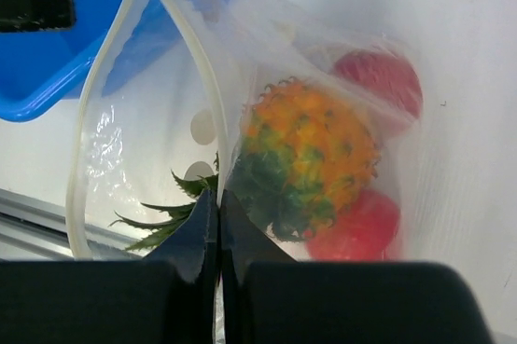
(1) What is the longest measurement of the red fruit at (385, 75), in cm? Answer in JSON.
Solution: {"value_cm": 7.6}
